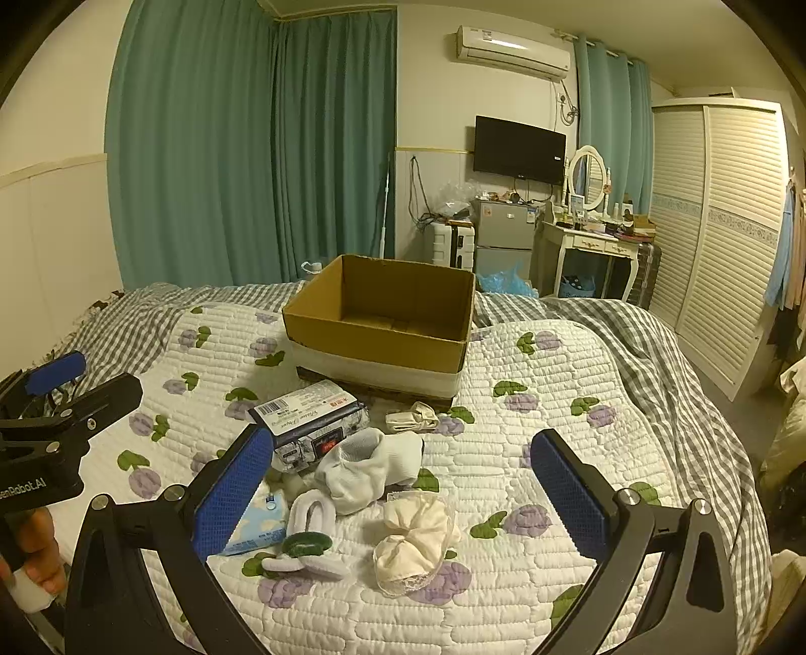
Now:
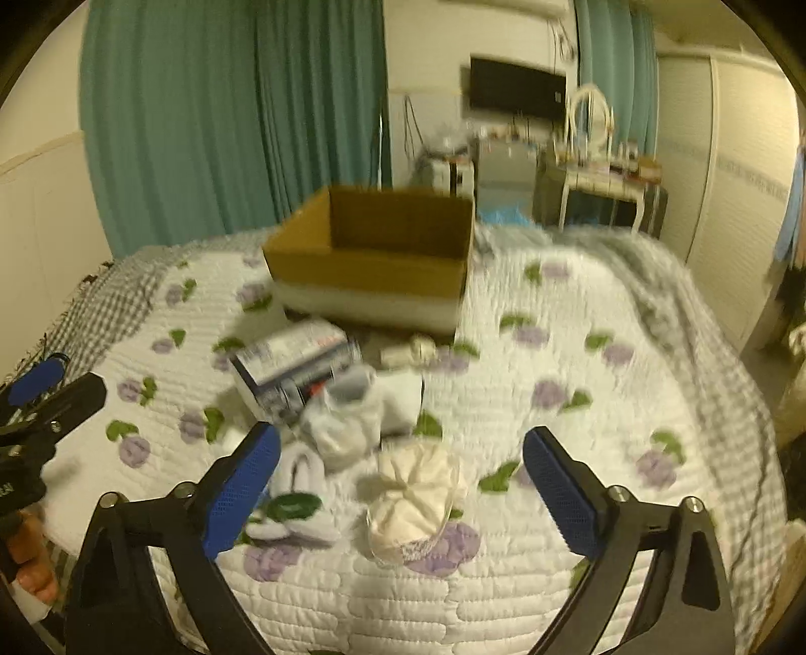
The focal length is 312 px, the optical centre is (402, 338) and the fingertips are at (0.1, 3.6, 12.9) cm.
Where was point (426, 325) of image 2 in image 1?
[427, 391]
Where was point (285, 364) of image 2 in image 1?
[301, 421]
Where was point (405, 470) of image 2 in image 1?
[407, 517]
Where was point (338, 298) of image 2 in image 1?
[348, 362]
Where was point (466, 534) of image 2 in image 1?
[460, 572]
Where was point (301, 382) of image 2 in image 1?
[315, 437]
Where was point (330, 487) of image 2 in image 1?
[338, 531]
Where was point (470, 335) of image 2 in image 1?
[466, 399]
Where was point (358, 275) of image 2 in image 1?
[370, 345]
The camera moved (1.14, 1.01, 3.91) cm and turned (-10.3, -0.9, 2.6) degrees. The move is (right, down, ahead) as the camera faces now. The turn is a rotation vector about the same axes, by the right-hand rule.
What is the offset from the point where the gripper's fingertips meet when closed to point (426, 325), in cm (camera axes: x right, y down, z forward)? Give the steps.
In image 1: (427, 391)
Lens distortion: small
Corrected for the turn = (427, 391) rotated by (10.3, 0.9, -2.6) degrees = (433, 333)
Disparity in y = 333 - 325 = 8 px, too small to triangulate
Depth ≈ 33.5 cm
Right of the camera = (x - centre x) · depth / focal length = (426 - 402) · 33.5 / 312 = 2.6 cm
Down from the camera = (y - centre y) · depth / focal length = (325 - 338) · 33.5 / 312 = -1.4 cm
From the fingertips = (right, down, depth) - fingertips = (2.6, -1.4, 33.5) - (0.1, 3.6, 12.9) = (2.5, -5.0, 20.6) cm
Between the fingers? no
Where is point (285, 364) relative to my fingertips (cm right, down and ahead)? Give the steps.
In image 1: (301, 421)
Lens distortion: small
Corrected for the turn = (301, 421) rotated by (10.3, 0.9, -2.6) degrees = (312, 367)
Disparity in x = 312 - 285 = 27 px
Pixels from centre = 312 - 402 = -90 px
Depth = (focal length · move right - pixels from centre · move ahead) / disparity = (312 · 1.14 - (-90) · 3.91) / 27 = (355.68 - (-351.9)) / 27 = 707.58 / 27 = 26.2 cm
Right of the camera ≈ -10.3 cm
Down from the camera ≈ 2.3 cm
From the fingertips = (right, down, depth) - fingertips = (-10.3, 2.3, 26.2) - (0.1, 3.6, 12.9) = (-10.4, -1.3, 13.3) cm
Between the fingers? no
